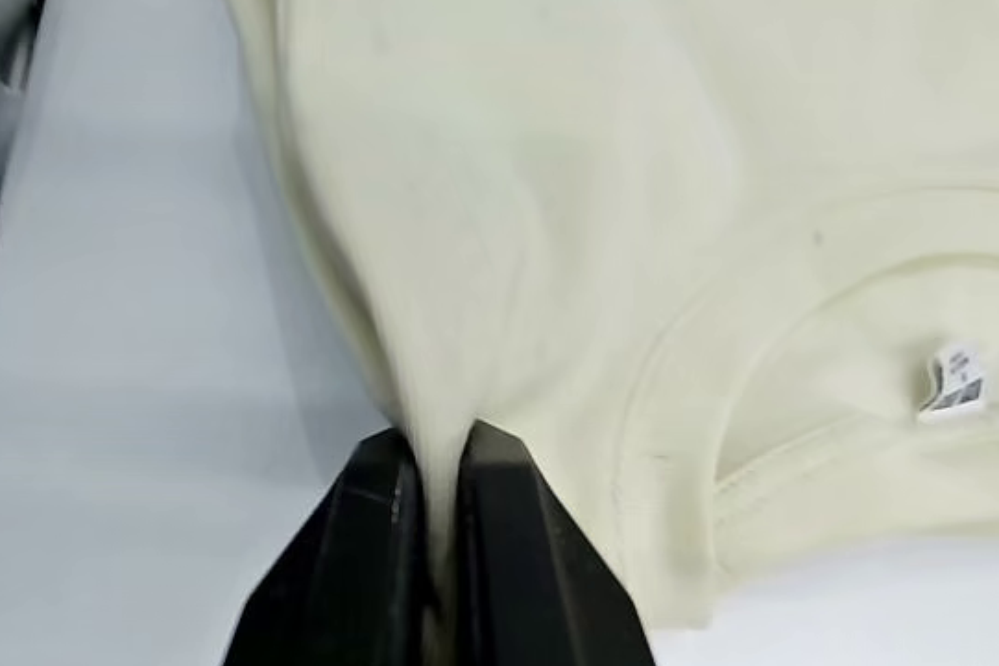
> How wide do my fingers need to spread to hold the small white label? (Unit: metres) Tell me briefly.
Looks like 0.012 m.
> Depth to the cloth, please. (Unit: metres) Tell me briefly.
About 0.118 m.
